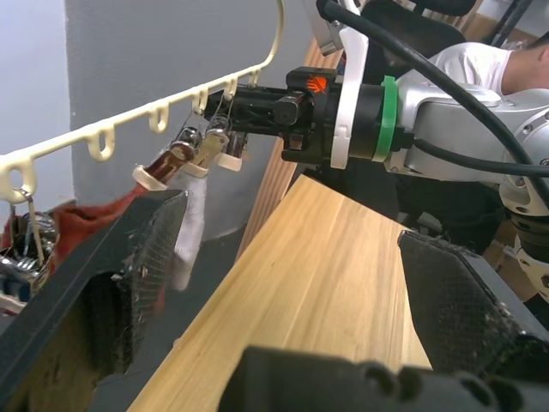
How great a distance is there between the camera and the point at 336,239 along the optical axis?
57.0 centimetres

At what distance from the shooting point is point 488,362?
0.217 feet

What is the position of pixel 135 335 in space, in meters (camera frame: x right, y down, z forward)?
(-0.029, 0.027, 0.071)

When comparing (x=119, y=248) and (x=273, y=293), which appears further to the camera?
(x=273, y=293)

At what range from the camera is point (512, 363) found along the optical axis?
0.063 m

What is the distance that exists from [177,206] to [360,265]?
466 millimetres

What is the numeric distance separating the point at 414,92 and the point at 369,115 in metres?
0.031

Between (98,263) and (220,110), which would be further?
(220,110)

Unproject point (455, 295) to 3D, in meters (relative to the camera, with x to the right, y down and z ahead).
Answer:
(0.042, 0.021, 0.077)

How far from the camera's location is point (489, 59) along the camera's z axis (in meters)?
0.907

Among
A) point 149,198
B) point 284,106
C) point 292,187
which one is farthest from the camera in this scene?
point 292,187

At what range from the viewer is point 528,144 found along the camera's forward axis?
19.4cm

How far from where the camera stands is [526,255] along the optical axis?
0.249 meters

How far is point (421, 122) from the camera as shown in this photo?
207mm

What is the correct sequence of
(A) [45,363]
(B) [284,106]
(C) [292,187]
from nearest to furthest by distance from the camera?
(A) [45,363] < (B) [284,106] < (C) [292,187]

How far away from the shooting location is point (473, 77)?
907 millimetres

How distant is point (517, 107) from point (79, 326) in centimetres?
24.5

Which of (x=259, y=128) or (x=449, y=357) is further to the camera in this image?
(x=259, y=128)

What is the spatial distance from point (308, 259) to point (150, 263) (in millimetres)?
463

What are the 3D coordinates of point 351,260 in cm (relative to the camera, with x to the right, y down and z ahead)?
(11.9, 8.6, 53.0)

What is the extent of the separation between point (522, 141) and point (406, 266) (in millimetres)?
150

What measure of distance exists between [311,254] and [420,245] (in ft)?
1.443

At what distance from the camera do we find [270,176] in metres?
0.553
